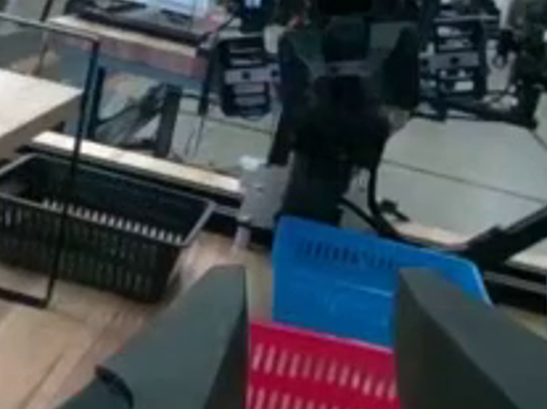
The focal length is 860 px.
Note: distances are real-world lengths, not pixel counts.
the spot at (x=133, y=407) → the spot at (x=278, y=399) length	43.6 cm
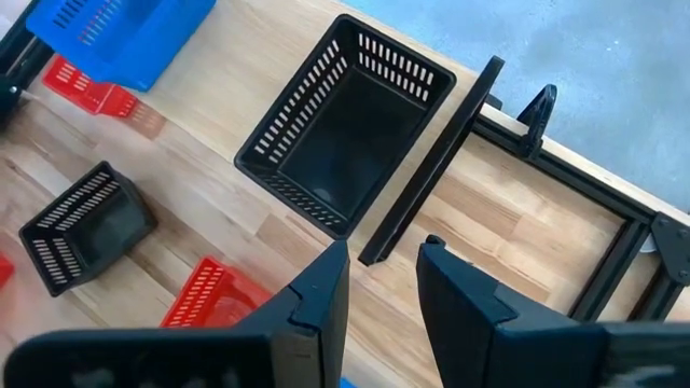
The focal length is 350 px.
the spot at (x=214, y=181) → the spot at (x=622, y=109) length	138.2 cm
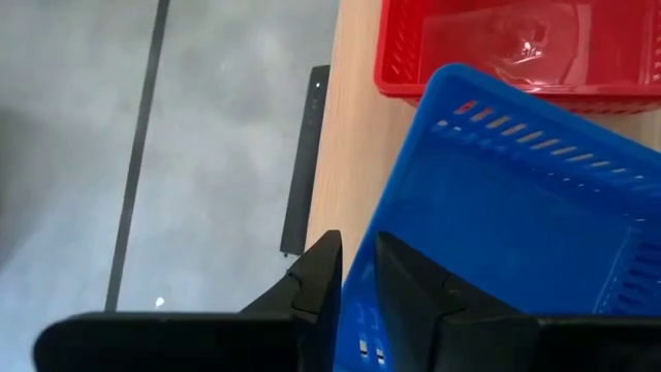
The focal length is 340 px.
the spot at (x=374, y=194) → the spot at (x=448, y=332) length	17.5 cm
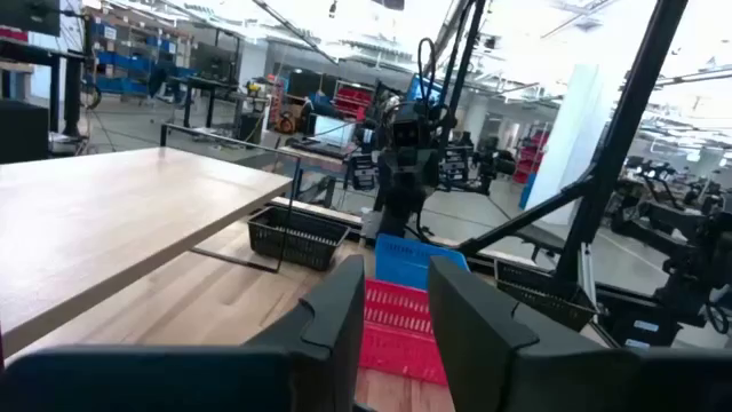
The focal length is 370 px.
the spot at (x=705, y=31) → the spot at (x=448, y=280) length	454.9 cm
